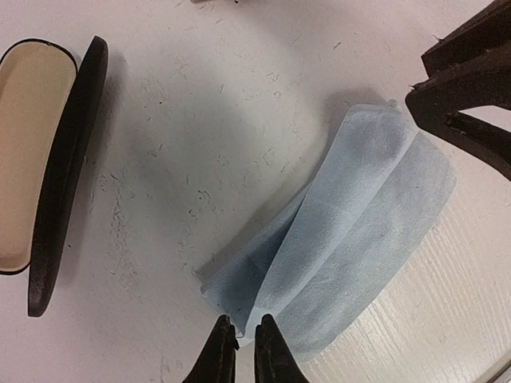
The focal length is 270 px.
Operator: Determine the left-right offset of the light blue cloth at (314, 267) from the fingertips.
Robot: right by 3.1 cm
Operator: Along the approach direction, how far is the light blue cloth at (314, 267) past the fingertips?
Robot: 3.0 cm
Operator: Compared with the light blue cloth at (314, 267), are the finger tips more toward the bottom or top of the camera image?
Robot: bottom
